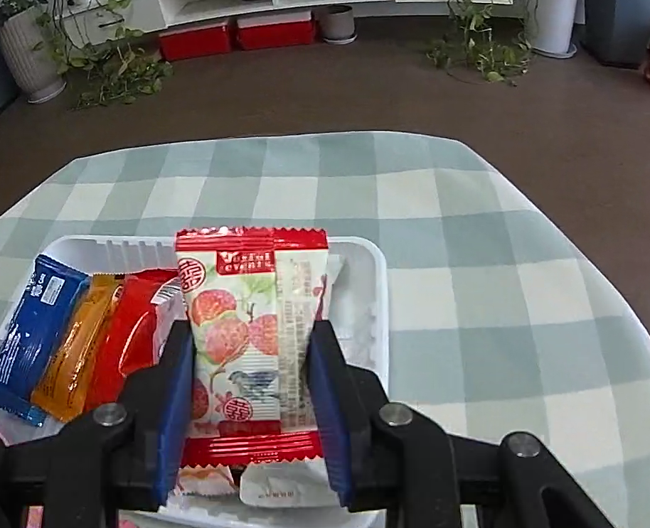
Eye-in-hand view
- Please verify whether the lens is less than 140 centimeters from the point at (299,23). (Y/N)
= N.
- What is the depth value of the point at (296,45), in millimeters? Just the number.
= 1780
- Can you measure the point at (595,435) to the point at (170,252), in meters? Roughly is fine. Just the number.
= 0.32
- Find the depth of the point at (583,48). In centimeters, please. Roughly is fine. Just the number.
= 166
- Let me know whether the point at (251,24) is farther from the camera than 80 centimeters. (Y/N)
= Y.
